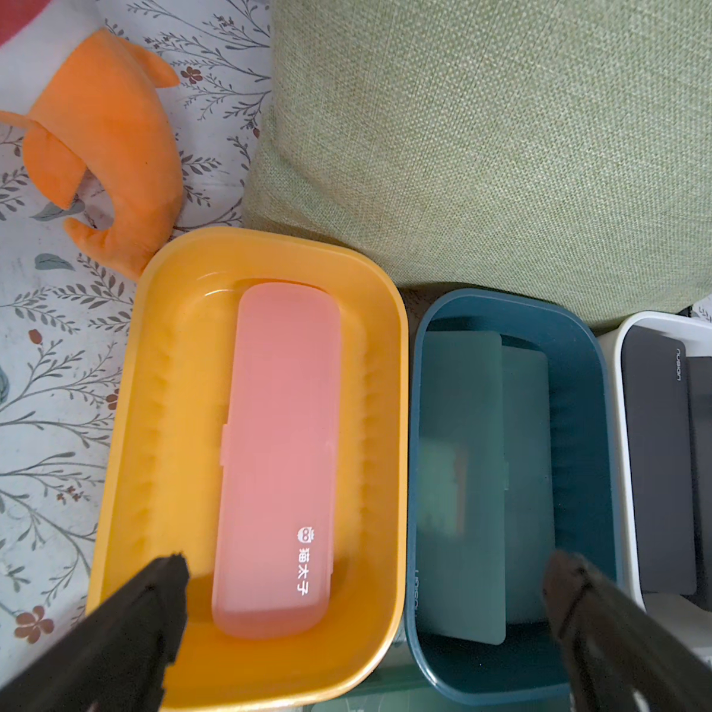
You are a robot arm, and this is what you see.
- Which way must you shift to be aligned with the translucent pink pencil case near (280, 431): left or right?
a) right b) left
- b
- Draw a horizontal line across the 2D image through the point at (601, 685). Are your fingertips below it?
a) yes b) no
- b
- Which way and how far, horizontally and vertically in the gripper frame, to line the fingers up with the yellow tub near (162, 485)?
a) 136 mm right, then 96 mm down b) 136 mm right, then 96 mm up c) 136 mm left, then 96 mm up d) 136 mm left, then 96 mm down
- d
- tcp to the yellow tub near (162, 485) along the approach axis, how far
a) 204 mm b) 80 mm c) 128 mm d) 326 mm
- c
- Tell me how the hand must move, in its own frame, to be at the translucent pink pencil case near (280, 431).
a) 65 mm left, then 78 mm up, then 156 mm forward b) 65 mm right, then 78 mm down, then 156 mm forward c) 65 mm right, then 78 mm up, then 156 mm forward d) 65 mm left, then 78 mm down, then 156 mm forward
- d
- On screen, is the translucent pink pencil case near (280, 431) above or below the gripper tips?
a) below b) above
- b
